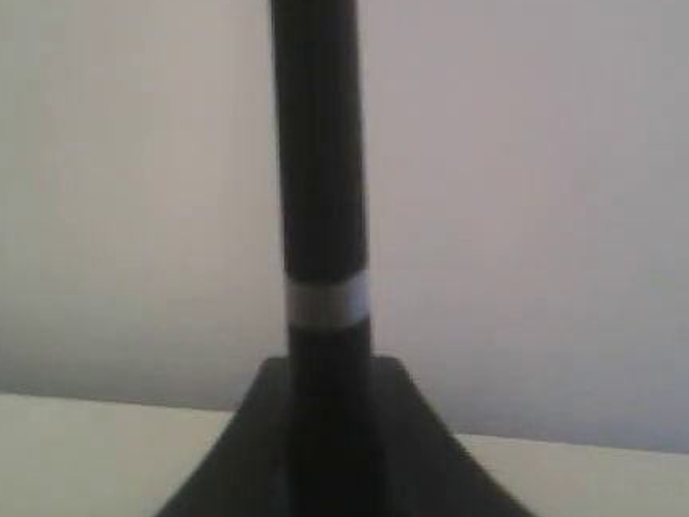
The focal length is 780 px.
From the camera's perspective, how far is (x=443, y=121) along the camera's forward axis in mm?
564

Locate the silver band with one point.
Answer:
(329, 303)

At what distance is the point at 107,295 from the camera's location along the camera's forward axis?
77.0cm

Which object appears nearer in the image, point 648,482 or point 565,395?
point 648,482

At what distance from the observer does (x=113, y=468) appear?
0.667 meters

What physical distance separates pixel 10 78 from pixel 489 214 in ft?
1.402

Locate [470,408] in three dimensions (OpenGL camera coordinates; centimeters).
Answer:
(10.8, -12.8, -68.6)

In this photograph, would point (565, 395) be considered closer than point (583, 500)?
No

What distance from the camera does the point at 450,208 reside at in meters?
0.598

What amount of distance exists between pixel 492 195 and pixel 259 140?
0.619ft

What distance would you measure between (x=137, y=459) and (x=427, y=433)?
0.619 meters

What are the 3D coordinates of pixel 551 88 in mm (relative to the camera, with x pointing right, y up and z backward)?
(139, 115, -528)

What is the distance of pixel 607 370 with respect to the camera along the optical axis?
62.0 cm

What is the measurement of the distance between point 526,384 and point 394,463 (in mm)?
580

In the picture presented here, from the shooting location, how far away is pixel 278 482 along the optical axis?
0.096 metres

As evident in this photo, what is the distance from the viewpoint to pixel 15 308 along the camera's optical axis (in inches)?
32.56

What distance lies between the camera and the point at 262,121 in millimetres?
611

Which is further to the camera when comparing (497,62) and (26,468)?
(26,468)
